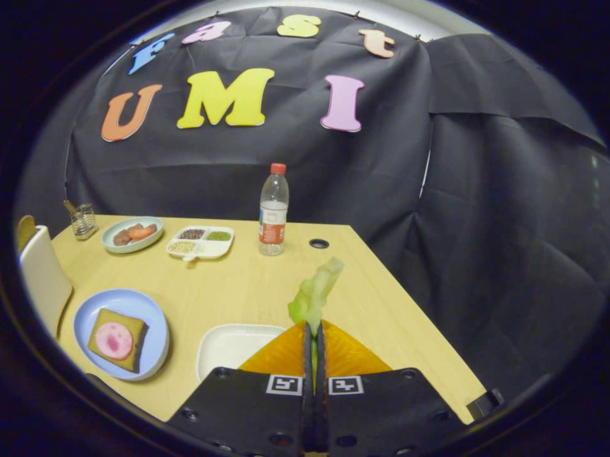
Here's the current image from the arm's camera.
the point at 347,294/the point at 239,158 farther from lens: the point at 239,158
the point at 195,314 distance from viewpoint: 27.6 centimetres
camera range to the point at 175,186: 69.7 centimetres
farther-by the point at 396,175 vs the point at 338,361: 75.2 centimetres
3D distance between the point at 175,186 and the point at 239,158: 29.9 centimetres
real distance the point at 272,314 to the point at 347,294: 15.7 centimetres
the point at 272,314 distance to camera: 31.0 centimetres
